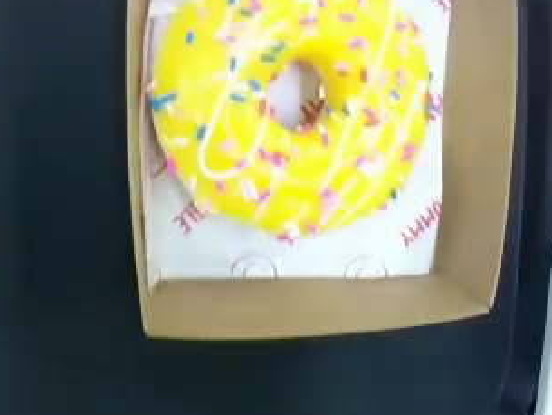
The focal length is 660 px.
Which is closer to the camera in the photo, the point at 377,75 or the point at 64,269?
the point at 377,75

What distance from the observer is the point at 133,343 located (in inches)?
9.35

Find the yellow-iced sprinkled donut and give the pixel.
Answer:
[288,96]

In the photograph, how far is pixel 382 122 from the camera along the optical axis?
209 millimetres

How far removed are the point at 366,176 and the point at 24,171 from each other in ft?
0.39

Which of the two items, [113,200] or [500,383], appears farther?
[500,383]

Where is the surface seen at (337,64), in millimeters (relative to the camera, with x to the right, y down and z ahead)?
(19, -46, 204)

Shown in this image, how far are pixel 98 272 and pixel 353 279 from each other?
96mm

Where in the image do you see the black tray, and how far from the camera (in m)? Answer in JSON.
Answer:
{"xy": [0, 234], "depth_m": 0.220}

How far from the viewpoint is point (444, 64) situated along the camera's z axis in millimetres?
249

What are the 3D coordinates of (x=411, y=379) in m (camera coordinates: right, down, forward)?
(0.059, 0.073, 0.270)

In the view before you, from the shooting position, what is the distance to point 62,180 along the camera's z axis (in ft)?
0.73

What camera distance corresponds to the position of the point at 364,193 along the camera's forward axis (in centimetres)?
21.6

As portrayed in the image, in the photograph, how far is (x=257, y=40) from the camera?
0.19 metres

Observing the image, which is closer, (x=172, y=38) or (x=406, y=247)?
(x=172, y=38)

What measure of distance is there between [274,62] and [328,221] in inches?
2.18

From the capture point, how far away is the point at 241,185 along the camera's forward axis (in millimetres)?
205

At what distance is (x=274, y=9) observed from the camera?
192 mm

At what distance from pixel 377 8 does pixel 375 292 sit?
0.346 feet
